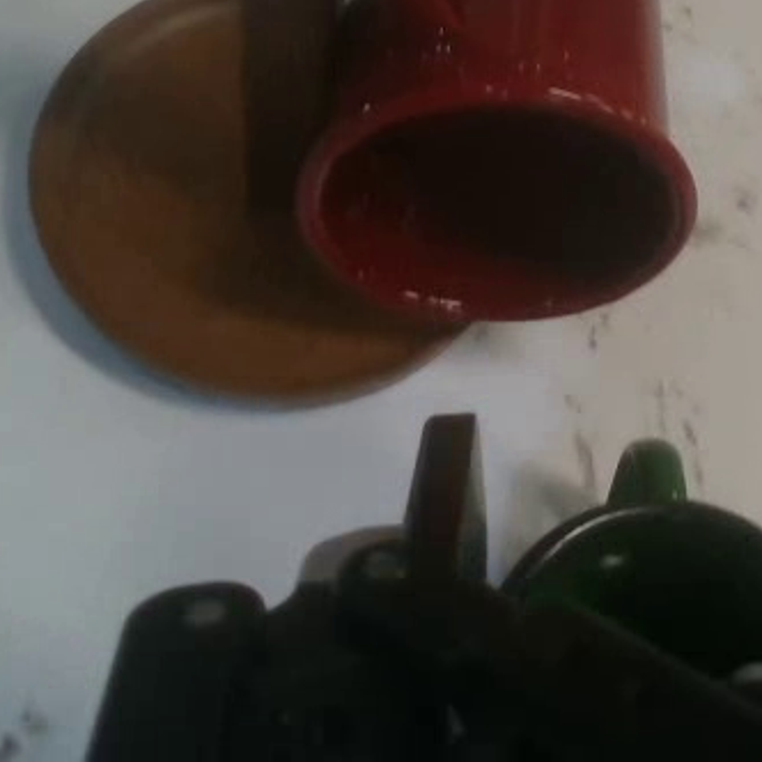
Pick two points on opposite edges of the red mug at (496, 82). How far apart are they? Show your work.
True size ≈ 8.2 cm
Edge pixels: (335, 55), (663, 111)
Size in pixels = √((663 − 335)² + (111 − 55)²) = 333 px
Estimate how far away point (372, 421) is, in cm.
40.0
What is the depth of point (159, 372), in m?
0.39
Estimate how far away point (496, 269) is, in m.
0.38
